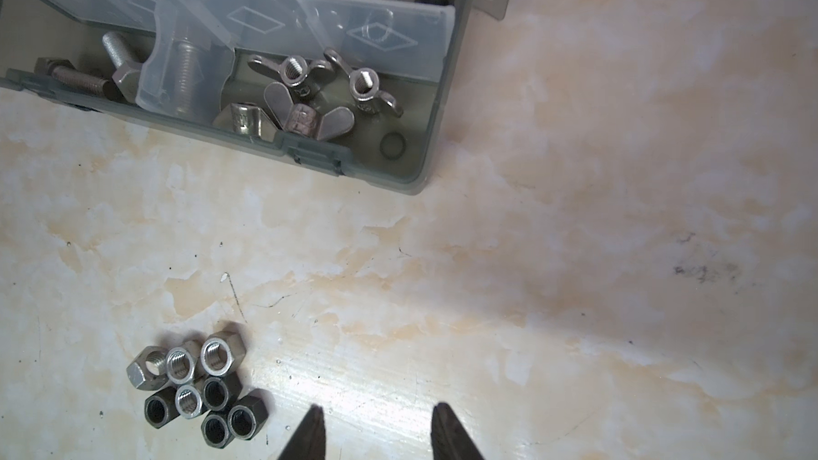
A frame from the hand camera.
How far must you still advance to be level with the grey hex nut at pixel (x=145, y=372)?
8.1 centimeters.

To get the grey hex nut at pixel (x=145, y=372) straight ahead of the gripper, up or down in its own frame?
Down.

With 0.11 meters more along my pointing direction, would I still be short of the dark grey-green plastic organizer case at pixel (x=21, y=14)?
Yes.

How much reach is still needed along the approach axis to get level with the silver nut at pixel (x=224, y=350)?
9.4 centimeters.

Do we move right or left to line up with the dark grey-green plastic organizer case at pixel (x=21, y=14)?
Left.

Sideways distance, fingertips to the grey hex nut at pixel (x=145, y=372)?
Left by 14.6 centimeters.

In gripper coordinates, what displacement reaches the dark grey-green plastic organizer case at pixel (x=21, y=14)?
Left by 28.1 centimeters, then up by 13.3 centimeters, then forward by 23.7 centimeters.

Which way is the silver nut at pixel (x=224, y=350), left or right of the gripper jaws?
Left.

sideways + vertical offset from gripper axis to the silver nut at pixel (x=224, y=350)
Left by 10.1 centimeters, then down by 6.3 centimeters.

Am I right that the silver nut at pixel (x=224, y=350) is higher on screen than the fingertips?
Yes.

